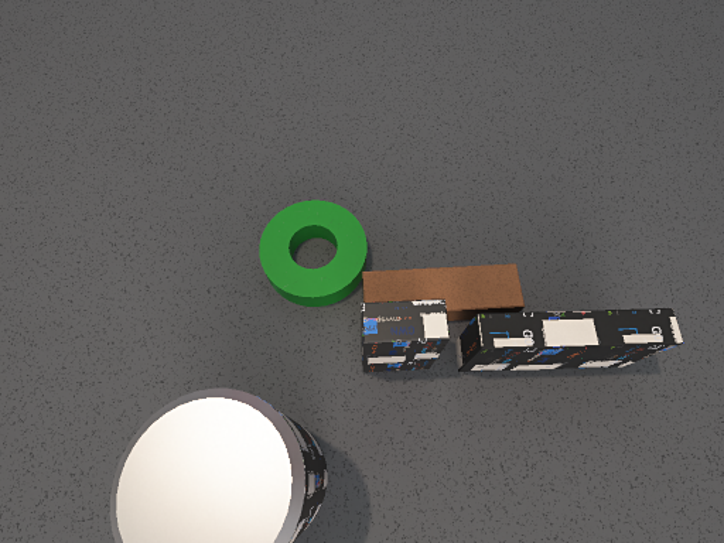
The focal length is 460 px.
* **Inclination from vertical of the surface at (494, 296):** 90 deg
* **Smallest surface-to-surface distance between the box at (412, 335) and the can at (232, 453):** 2 in
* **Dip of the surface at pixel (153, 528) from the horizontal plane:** 0 deg
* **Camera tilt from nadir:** 23 deg
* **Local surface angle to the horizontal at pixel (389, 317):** 0 deg
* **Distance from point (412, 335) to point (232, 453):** 4 in
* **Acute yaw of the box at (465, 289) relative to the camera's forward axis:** 87 deg
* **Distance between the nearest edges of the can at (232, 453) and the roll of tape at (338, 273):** 3 in
